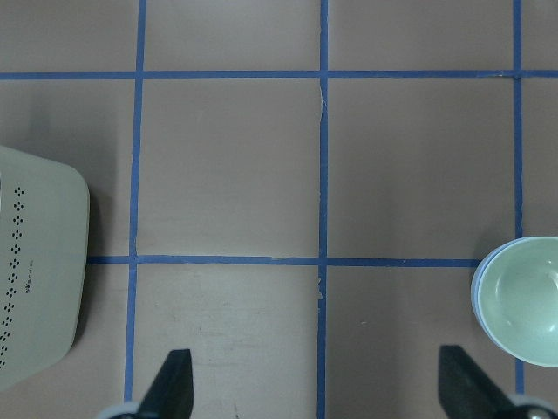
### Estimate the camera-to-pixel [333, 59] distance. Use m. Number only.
0.521

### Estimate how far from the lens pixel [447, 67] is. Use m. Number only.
0.514

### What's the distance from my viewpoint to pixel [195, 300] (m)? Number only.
0.512

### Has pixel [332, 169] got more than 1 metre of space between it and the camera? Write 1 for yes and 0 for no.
0

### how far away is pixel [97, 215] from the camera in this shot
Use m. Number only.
0.523

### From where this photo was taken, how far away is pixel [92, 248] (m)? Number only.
0.521

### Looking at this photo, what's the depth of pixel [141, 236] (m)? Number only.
0.519

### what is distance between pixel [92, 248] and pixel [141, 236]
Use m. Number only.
0.065

